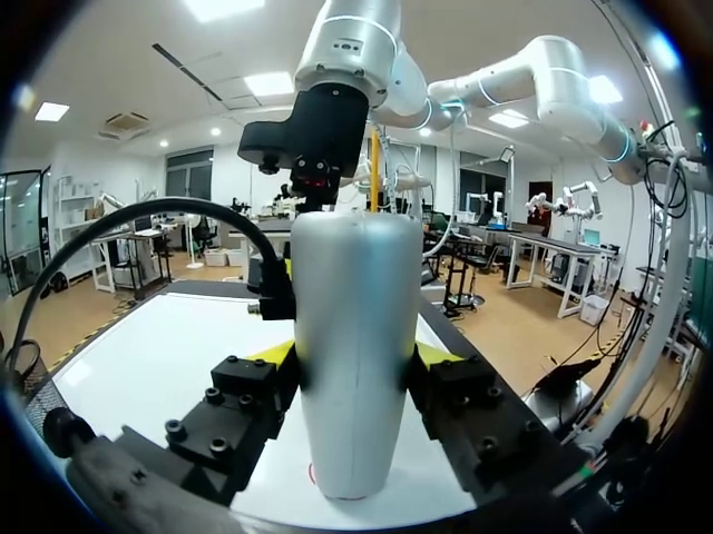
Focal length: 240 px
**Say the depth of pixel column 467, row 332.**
Roughly 1.756 m

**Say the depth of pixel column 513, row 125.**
Roughly 2.876 m

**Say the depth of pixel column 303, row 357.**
Roughly 0.091 m

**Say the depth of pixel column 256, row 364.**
Roughly 0.078 m

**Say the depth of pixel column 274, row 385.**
Roughly 0.075 m

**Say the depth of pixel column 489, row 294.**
Roughly 2.600 m

